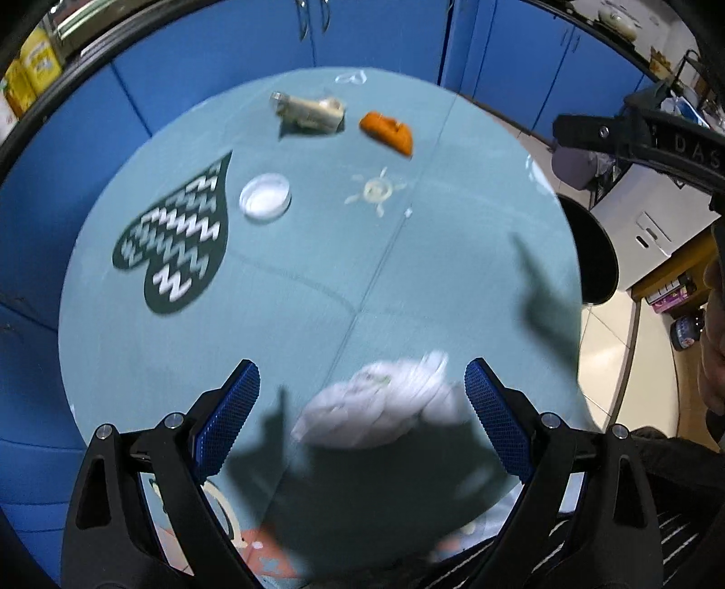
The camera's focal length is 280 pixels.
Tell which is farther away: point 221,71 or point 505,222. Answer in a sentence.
Given point 221,71 and point 505,222, the farther one from the lens is point 221,71.
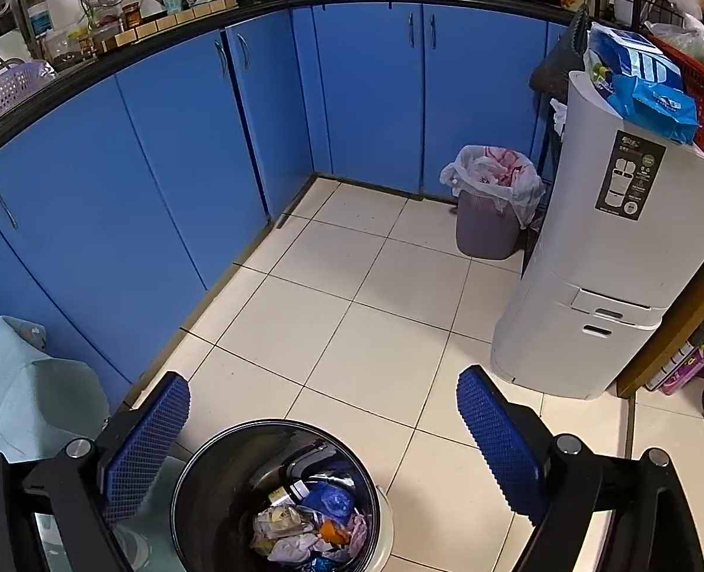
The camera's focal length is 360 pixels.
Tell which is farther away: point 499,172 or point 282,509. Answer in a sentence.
Given point 499,172 and point 282,509, the farther one from the lens is point 499,172.
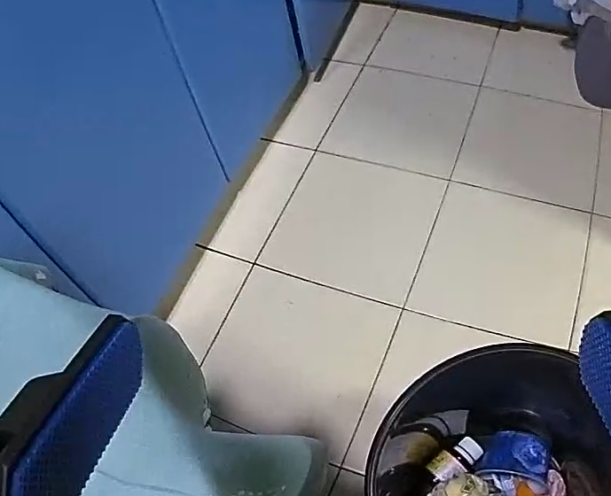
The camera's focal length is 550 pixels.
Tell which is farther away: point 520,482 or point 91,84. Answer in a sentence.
Given point 520,482 and point 91,84, the farther one from the lens is point 91,84.
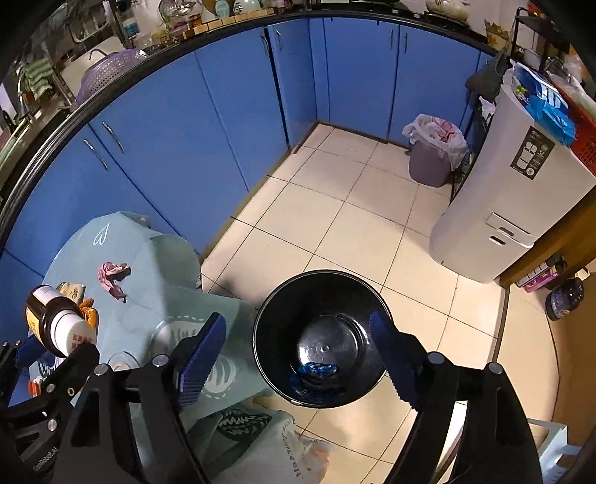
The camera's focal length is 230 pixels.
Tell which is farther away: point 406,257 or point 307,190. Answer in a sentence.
Given point 406,257 and point 307,190, the farther one from the lens is point 307,190.
